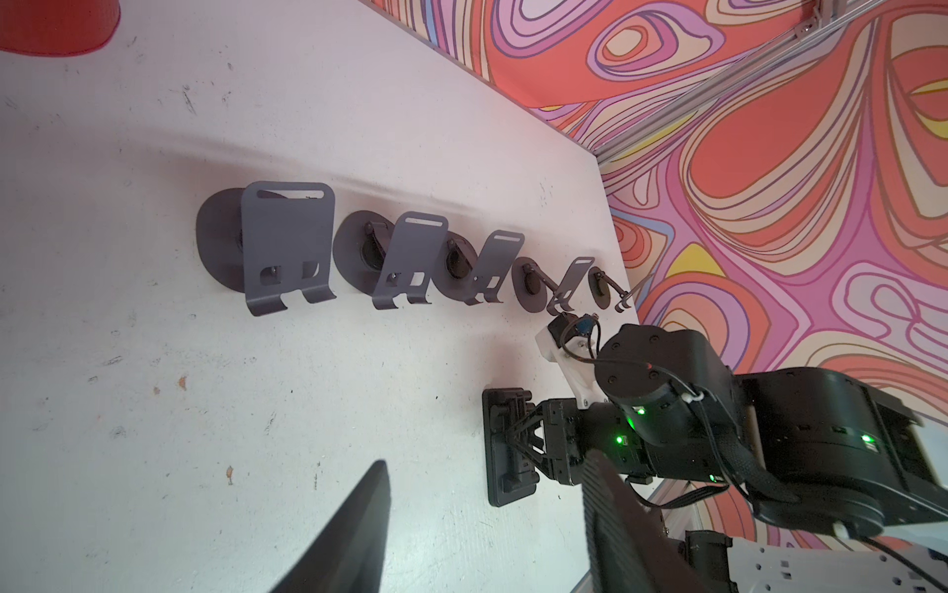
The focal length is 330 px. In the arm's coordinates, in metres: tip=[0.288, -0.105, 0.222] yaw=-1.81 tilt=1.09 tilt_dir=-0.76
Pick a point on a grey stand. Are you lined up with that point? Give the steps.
Grey stand: at (288, 227)
Going straight down, the gripper lands at: (272, 458)
Offset right in the image ≈ -0.036 m (measured parallel to the ground, though from here the point appears right of the landing spot)
Offset up in the image ≈ 0.134 m
Image right, in the arm's axes = (cos(yaw), sin(yaw)) = (cos(-1.81), sin(-1.81)) = (-0.237, -0.972)
Image up, in the arm's axes = (-sin(yaw), cos(yaw)) = (0.972, -0.237)
Move = offset right * image right + offset up * image up = -0.036 * (-0.237, -0.972) + 0.134 * (0.972, -0.237) = (0.139, 0.003) m
New position = tip + move = (0.288, -0.105) + (0.139, 0.003) = (0.427, -0.102) m
Length of the move = sqrt(0.139^2 + 0.003^2) = 0.139 m
Lined up (within 0.02 m)? 0.139 >= 0.02, so no
